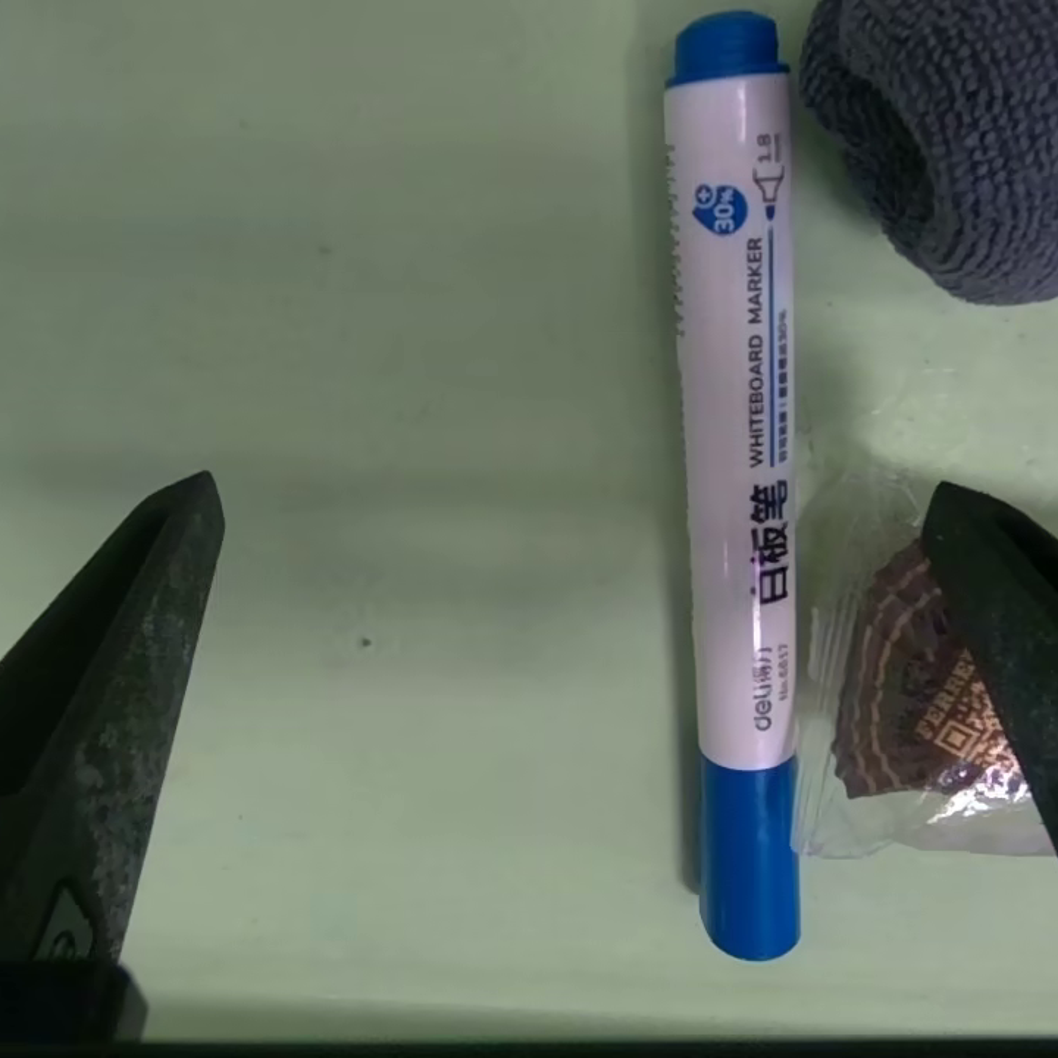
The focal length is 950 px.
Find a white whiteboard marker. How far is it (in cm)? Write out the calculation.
Pixel: (739, 487)
Edges: (687, 487), (796, 485)
Apparent size = √((796 - 687)² + (487 - 485)²) = 109 px
Physical size ≈ 1.5 cm
Distance from the camera = focal length × physical size / apparent size = 950 × 1.5 / 109 = 13.1 cm
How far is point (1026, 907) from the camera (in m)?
0.17
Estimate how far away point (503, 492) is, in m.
0.15
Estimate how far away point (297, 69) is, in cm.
13.3
